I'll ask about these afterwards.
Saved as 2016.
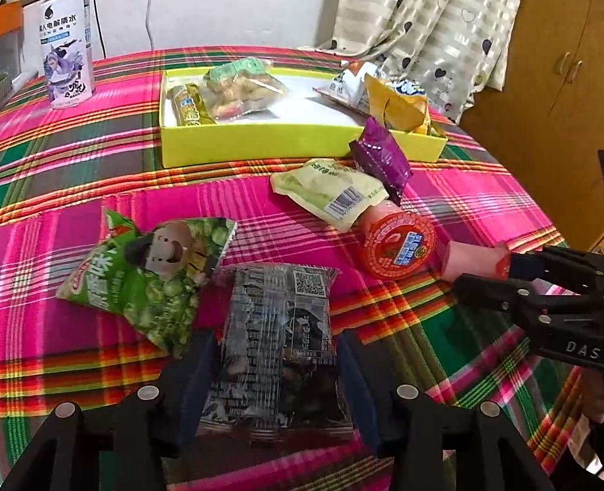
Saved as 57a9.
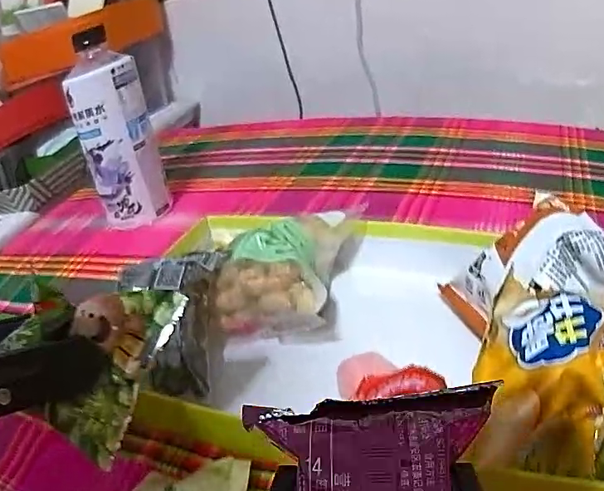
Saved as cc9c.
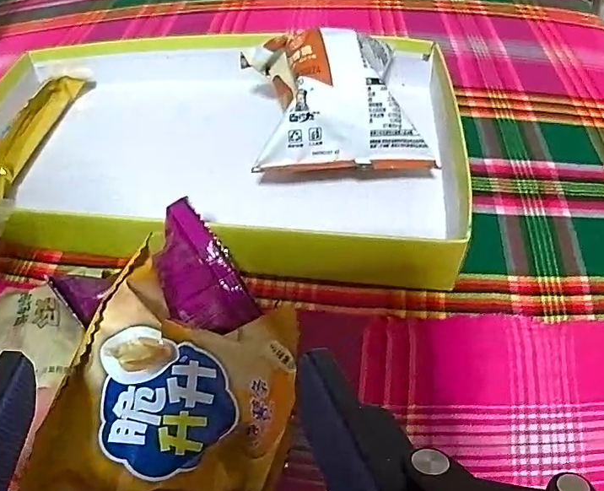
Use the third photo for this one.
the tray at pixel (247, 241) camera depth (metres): 0.205
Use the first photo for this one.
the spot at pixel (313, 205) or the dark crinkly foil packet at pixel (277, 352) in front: dark crinkly foil packet at pixel (277, 352)
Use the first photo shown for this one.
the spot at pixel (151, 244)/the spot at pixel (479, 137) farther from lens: spot at pixel (479, 137)
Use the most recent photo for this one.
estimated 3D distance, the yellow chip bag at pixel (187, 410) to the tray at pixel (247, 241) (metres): 0.095
